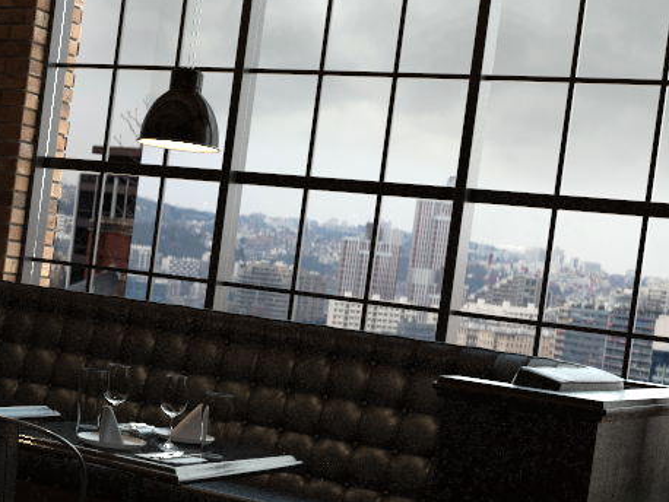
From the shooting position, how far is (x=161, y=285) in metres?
6.66

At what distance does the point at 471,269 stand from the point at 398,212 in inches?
17.7

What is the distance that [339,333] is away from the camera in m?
5.61

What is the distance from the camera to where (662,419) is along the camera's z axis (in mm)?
4217

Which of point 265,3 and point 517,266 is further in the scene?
point 265,3

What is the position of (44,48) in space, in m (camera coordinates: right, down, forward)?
(-1.58, -1.11, 7.02)

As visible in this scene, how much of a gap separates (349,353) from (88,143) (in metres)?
2.21

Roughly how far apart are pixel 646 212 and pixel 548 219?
0.42 meters

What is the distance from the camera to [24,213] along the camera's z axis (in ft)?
22.8

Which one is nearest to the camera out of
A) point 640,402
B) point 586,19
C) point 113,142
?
point 640,402

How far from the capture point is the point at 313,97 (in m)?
6.38

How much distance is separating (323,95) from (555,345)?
1.66 metres

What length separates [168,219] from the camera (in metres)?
6.67

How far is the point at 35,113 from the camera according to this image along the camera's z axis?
22.9 ft

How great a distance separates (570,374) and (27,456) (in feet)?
8.61

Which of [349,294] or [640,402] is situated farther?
[349,294]

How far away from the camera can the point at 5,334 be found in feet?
20.7

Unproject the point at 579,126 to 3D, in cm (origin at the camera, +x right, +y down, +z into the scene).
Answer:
(106, -54, 581)

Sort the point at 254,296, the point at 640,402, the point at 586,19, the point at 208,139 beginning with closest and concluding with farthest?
the point at 640,402
the point at 208,139
the point at 586,19
the point at 254,296

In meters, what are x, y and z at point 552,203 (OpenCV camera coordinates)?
(0.95, -0.20, 5.81)

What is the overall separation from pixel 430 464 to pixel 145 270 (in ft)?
6.99

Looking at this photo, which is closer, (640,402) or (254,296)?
(640,402)

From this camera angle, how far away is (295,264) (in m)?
6.32
